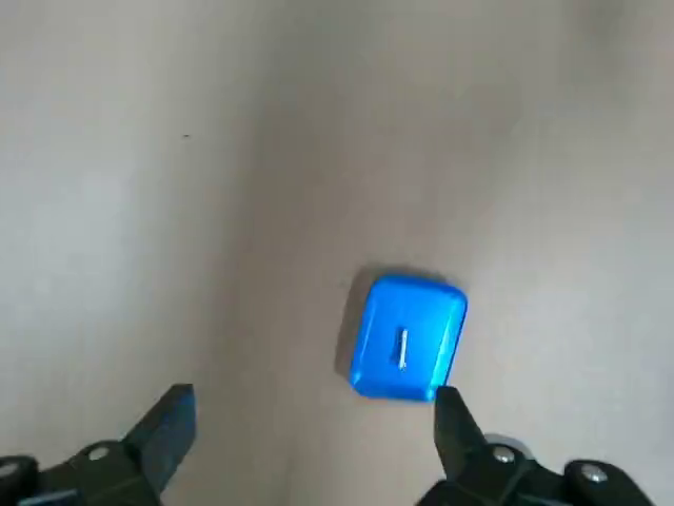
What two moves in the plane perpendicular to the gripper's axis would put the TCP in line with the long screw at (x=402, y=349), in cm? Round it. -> 6 right, 5 down
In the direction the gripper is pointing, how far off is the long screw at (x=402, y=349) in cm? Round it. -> 17
